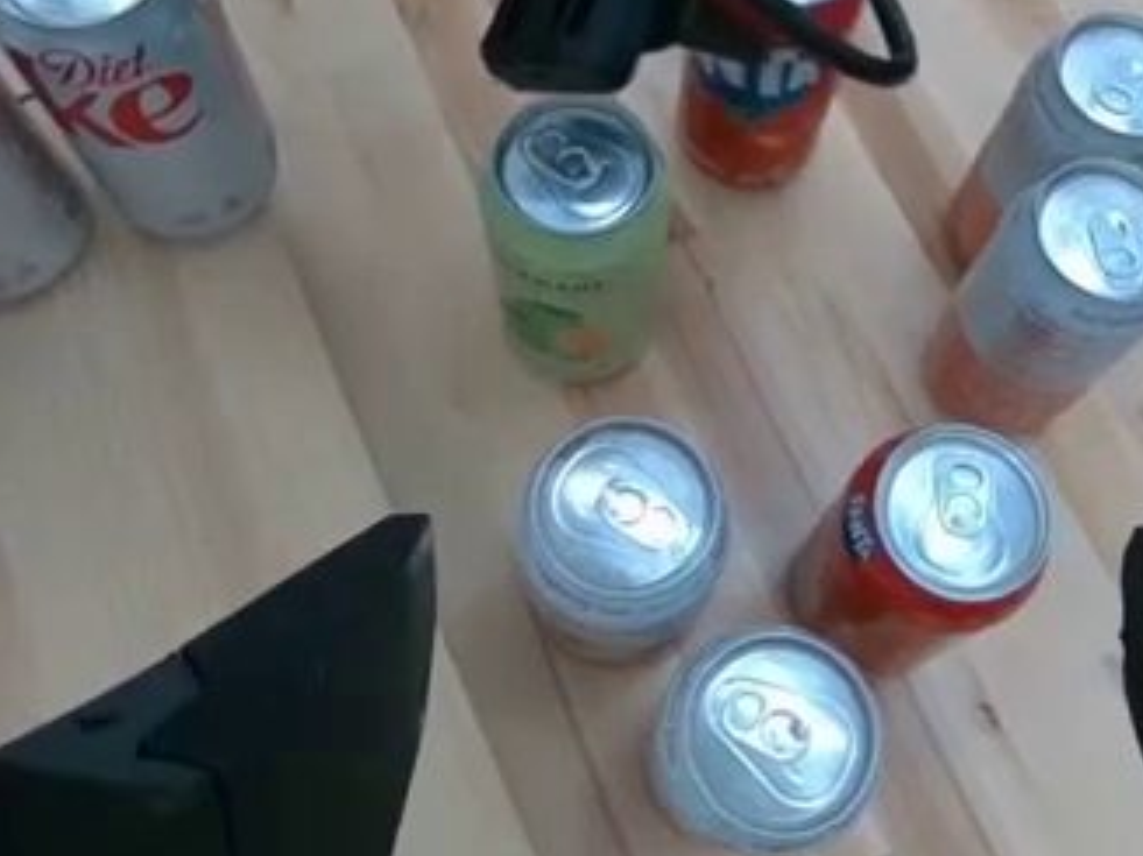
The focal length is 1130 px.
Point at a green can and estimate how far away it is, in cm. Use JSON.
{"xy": [574, 242], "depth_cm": 37.1}
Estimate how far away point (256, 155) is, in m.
0.42
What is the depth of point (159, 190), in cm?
39.6
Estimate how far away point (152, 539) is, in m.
0.39
